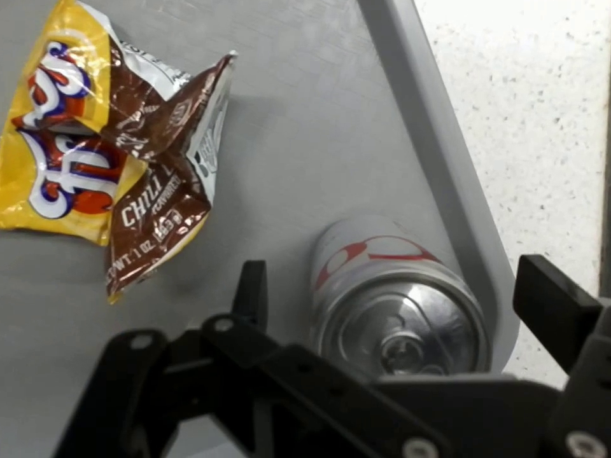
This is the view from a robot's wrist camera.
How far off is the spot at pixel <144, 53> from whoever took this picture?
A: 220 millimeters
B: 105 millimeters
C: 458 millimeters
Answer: A
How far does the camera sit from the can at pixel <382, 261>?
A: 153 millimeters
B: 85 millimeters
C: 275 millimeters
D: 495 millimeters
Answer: A
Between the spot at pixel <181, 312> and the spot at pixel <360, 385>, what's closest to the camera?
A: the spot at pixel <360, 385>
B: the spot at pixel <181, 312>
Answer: A
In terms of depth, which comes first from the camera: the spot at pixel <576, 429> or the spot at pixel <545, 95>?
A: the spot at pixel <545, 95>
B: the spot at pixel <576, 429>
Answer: B
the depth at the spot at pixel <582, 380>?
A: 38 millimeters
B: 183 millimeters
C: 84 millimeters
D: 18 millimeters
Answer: C
